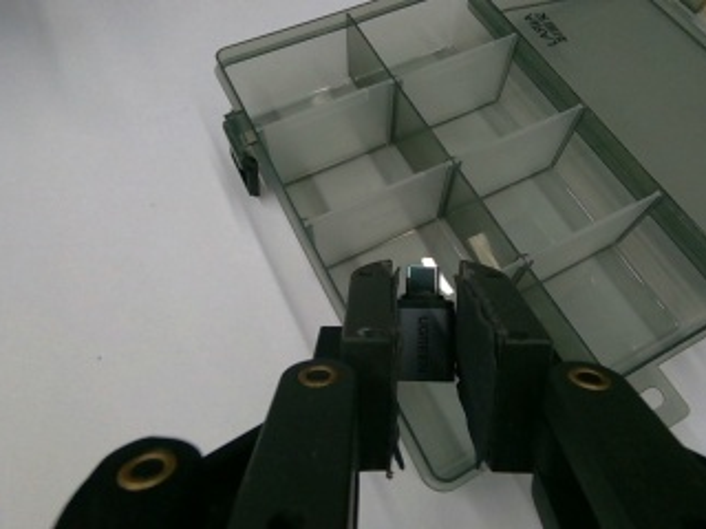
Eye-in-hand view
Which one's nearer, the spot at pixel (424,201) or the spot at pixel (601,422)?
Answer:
The spot at pixel (601,422) is closer.
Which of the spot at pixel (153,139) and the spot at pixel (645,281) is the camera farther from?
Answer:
The spot at pixel (153,139) is more distant.
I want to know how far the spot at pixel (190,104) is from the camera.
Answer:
It's about 256 millimeters away.
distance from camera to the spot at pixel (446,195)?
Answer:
About 200 millimeters from the camera.
